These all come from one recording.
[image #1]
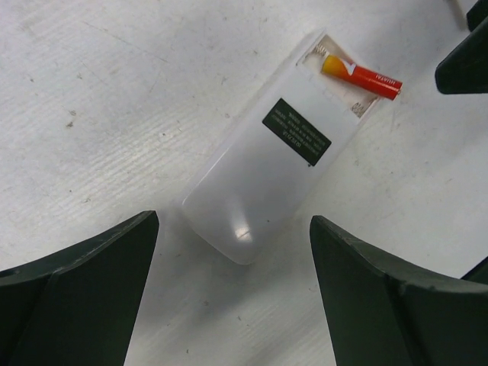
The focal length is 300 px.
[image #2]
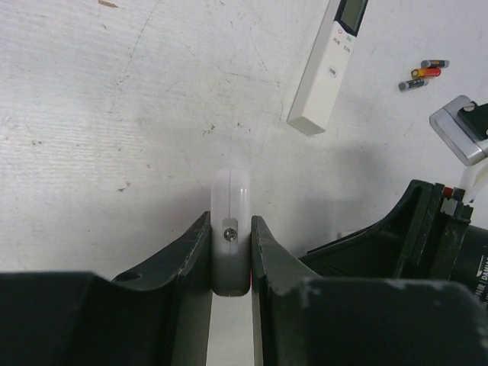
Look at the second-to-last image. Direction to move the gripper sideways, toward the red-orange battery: right.
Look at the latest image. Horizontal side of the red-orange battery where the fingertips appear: left
